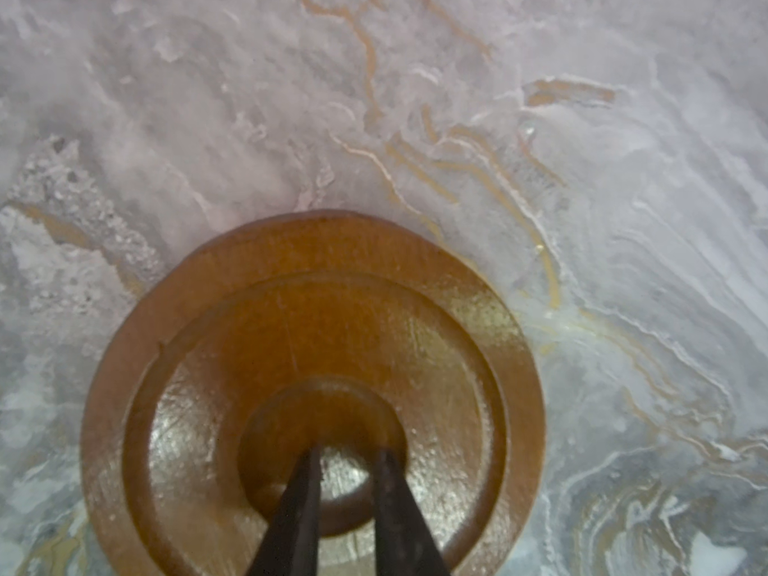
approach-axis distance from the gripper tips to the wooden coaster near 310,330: 0.8cm
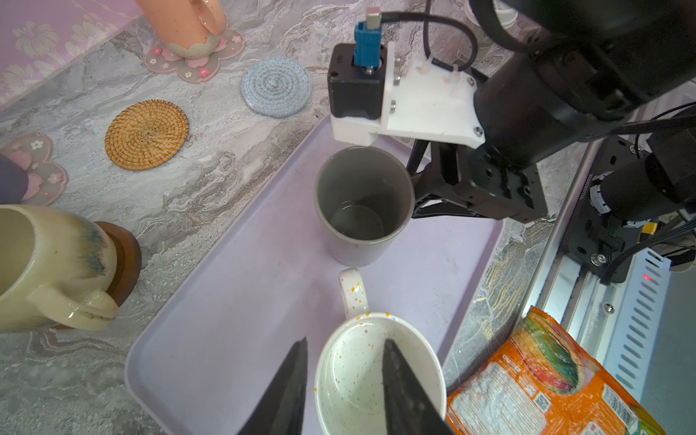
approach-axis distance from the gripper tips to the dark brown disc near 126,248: 16.9cm
